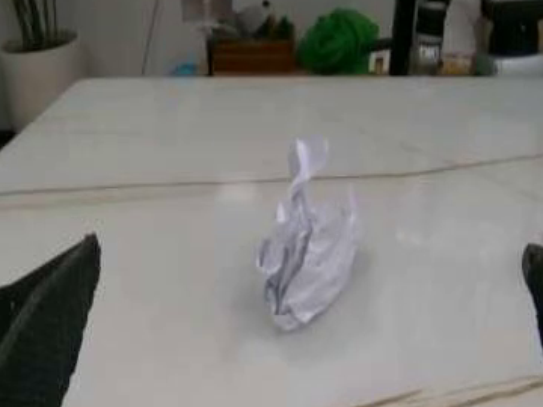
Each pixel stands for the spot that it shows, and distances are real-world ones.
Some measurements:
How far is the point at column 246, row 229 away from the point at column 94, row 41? 2342 mm
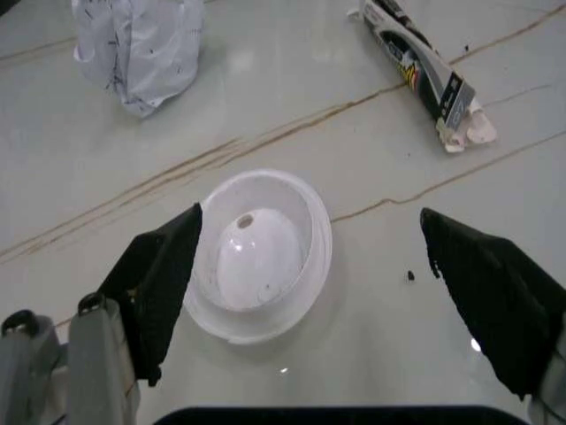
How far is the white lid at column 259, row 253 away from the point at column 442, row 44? 252 mm
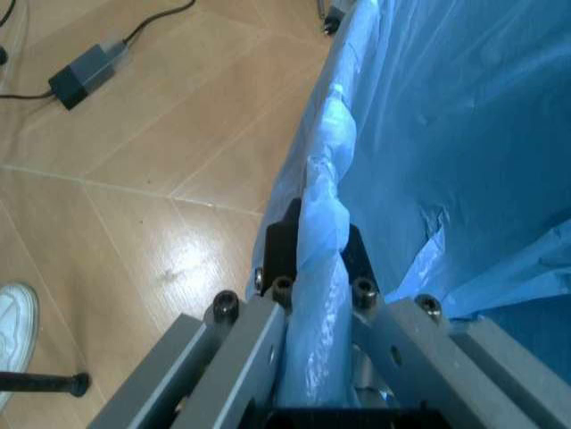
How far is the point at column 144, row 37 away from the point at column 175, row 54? 84 mm
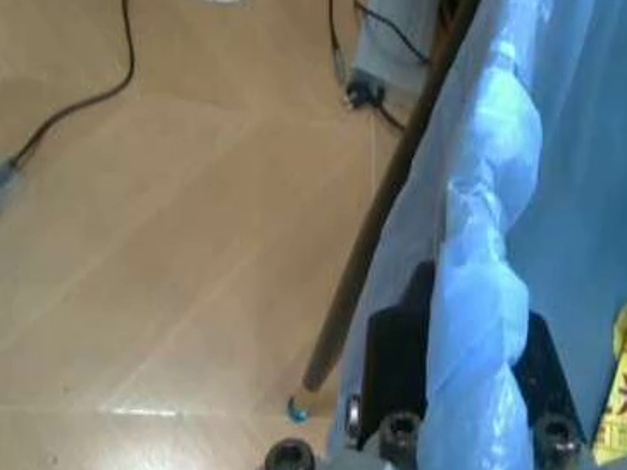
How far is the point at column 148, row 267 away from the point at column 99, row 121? 205 mm
